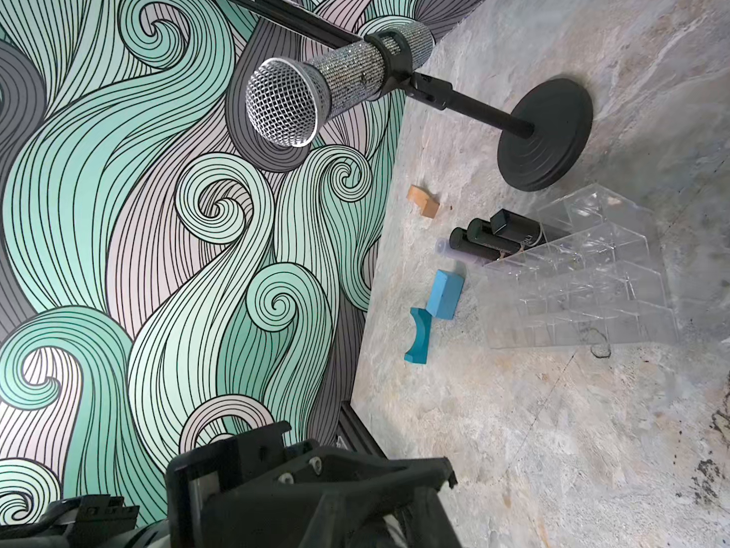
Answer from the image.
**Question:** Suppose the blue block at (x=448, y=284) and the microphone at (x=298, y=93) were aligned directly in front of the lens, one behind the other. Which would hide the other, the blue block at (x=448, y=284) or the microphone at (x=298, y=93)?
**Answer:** the microphone

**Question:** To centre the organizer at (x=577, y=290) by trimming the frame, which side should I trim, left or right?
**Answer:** left

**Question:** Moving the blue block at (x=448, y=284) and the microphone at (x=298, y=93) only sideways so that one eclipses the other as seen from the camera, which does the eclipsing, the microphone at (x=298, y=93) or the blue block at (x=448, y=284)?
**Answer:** the microphone

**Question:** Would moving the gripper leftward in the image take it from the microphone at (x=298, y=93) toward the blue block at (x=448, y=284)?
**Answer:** no

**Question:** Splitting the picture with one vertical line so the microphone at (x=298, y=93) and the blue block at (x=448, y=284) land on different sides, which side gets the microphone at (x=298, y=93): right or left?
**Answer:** left

